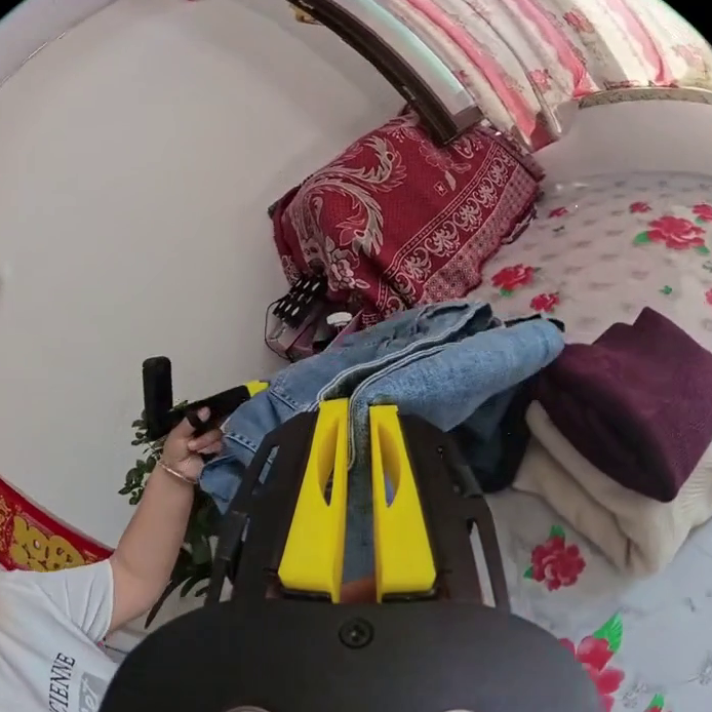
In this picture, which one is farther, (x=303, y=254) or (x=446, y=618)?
(x=303, y=254)

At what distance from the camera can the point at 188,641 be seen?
1.18 inches

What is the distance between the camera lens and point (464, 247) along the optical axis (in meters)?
0.94

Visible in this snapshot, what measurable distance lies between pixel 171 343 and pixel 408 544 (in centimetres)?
128.7

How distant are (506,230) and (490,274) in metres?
0.26

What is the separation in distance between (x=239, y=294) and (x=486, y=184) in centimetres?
109.2

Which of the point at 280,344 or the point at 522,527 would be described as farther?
the point at 280,344

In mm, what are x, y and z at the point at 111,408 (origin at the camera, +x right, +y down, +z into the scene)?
(-1030, 174, 937)

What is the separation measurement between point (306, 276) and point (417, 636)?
1.20 m

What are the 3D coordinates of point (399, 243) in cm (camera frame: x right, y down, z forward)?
(13.5, -35.2, 87.6)

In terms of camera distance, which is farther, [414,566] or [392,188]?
[392,188]

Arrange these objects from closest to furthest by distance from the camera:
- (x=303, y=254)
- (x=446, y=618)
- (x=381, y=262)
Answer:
(x=446, y=618), (x=381, y=262), (x=303, y=254)

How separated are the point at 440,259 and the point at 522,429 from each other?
0.67 m

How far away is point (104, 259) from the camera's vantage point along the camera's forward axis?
34.19 inches

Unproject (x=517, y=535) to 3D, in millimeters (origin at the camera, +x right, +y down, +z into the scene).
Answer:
(268, 274, 363)

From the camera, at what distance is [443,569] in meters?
0.05

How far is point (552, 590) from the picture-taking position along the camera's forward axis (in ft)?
0.87

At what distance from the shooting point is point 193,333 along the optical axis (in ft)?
3.67

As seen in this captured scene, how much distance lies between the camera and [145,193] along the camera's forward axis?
3.021 ft

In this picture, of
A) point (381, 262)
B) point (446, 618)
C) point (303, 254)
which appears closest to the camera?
point (446, 618)

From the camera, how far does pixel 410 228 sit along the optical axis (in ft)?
2.91

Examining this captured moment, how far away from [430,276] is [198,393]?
103.5 centimetres

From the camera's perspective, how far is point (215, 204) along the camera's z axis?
3.592ft
